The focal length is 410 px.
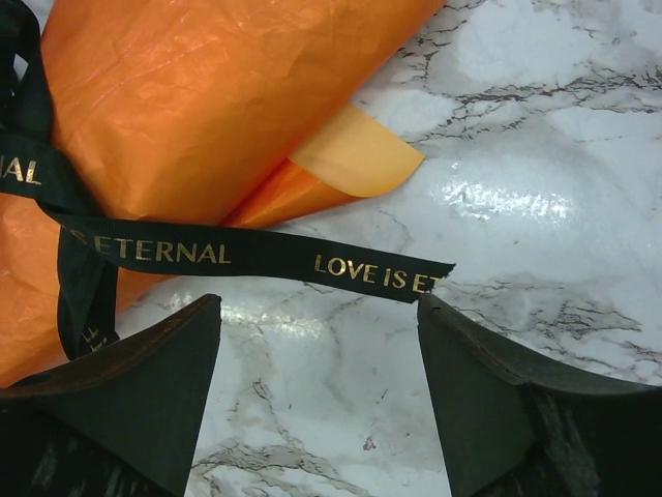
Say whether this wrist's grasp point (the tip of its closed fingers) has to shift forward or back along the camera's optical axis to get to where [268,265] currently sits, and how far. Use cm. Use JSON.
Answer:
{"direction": "forward", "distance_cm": 6.8}

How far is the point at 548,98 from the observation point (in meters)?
0.201

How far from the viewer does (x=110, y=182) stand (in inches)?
7.09

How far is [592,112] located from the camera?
19.8 centimetres

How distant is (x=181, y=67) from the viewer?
0.171 m

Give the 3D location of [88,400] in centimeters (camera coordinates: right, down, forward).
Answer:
(-4.3, 2.6, 7.0)

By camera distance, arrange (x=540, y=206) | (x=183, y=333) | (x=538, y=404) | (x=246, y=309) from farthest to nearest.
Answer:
1. (x=246, y=309)
2. (x=540, y=206)
3. (x=183, y=333)
4. (x=538, y=404)

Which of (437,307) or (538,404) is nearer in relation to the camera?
(538,404)

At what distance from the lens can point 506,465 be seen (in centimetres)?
7.3

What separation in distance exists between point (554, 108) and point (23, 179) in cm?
24.6

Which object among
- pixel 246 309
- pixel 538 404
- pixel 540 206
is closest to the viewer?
pixel 538 404

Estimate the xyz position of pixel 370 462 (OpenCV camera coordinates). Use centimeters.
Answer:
(2.1, 12.0, 22.8)

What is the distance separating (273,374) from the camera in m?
0.233

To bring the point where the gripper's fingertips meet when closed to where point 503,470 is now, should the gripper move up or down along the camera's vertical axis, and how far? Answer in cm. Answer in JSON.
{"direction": "down", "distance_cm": 2.1}

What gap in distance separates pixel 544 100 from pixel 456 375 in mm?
163

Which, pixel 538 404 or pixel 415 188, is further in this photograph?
pixel 415 188

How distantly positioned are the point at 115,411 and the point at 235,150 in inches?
5.19

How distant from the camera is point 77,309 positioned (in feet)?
0.585

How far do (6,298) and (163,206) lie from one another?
9.1 centimetres

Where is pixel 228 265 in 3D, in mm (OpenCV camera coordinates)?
(-53, 7, 204)

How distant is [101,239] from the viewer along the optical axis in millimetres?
176

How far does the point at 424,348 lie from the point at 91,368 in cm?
9.9

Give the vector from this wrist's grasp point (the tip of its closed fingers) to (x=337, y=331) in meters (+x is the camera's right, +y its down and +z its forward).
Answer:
(0.008, 0.025, 0.076)

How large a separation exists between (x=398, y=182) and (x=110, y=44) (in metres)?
0.146

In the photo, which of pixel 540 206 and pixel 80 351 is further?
pixel 540 206

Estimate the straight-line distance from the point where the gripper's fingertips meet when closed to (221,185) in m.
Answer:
0.082

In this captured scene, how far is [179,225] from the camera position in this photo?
18.7cm
